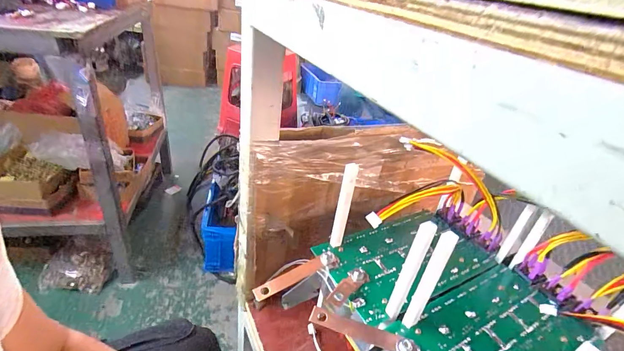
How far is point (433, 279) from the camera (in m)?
0.325
